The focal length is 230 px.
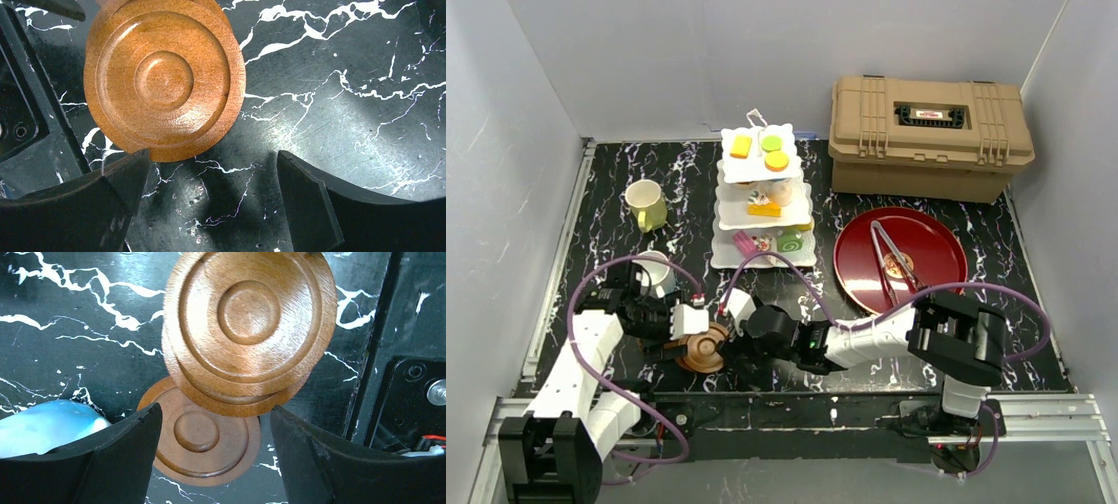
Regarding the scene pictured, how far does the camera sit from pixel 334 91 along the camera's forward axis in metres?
0.169

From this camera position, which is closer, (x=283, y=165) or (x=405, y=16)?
(x=283, y=165)

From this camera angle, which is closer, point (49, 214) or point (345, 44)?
point (49, 214)

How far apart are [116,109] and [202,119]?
59 millimetres

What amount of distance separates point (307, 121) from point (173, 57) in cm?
10.6

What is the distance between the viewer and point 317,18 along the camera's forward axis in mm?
174

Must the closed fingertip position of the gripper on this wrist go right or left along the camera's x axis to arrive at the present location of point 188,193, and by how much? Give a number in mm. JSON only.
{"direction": "left", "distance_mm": 19}

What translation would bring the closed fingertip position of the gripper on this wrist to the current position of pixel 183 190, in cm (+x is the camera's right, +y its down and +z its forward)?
(-2.2, 2.9, 2.2)

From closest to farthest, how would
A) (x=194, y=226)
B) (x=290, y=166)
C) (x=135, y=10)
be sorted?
(x=290, y=166), (x=135, y=10), (x=194, y=226)

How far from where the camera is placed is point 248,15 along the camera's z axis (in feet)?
0.586

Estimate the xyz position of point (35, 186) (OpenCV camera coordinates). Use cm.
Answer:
(-15.2, 4.7, 18.3)

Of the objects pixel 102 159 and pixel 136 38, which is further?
pixel 102 159

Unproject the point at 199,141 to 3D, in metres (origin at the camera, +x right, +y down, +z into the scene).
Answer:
(-0.016, 0.009, 0.153)

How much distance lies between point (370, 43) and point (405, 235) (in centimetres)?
16.4

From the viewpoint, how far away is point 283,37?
0.175 m

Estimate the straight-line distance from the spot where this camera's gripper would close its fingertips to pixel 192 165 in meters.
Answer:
0.030

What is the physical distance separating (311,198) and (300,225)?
22 mm

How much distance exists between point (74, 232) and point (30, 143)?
157 millimetres

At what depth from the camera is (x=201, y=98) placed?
0.153 metres

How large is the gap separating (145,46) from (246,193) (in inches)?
4.94

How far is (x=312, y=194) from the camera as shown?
9.0 cm

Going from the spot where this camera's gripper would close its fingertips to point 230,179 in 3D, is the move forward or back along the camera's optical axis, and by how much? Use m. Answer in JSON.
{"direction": "forward", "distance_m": 0.020}

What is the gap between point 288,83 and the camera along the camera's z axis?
17.2 cm

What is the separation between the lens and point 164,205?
17.1cm

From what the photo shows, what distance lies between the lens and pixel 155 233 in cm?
17.0

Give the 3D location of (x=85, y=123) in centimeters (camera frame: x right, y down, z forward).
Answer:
(-11.1, -0.4, 18.2)

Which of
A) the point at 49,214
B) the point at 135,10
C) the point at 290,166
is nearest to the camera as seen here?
the point at 49,214
